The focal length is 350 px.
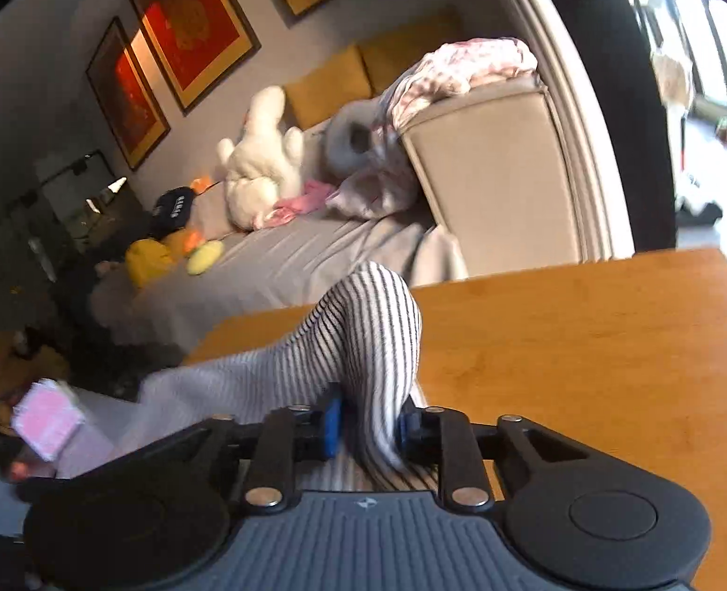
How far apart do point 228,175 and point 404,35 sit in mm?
939

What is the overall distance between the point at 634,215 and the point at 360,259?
2.727 feet

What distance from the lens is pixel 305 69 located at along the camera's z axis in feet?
4.16

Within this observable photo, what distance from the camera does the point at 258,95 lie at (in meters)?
1.24

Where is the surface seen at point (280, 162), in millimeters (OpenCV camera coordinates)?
(-304, -490, 1195)

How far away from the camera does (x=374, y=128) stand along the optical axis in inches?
24.22

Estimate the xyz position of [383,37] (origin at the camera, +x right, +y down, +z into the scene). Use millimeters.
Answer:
(71, -946, 1021)

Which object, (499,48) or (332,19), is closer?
(499,48)

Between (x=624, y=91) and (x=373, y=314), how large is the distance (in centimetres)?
100.4

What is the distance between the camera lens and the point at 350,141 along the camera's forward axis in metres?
1.11

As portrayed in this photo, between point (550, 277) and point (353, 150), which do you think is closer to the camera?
point (550, 277)

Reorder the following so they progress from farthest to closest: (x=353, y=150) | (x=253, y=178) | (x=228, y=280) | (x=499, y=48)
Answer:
(x=253, y=178) → (x=353, y=150) → (x=228, y=280) → (x=499, y=48)

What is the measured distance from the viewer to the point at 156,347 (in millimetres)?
1529

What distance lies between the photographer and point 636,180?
72.8cm

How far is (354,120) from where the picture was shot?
41.10 inches

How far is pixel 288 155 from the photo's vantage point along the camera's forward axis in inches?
46.23

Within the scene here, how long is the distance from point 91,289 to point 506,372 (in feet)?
8.28

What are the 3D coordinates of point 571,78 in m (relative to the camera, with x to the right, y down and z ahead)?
(0.468, -0.500, 0.571)

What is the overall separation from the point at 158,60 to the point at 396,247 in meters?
2.01

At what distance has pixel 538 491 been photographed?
0.173ft

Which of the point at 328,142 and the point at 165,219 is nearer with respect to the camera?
the point at 328,142

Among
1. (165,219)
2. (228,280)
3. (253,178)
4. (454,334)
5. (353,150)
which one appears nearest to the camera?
(454,334)

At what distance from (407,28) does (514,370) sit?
1.27 m
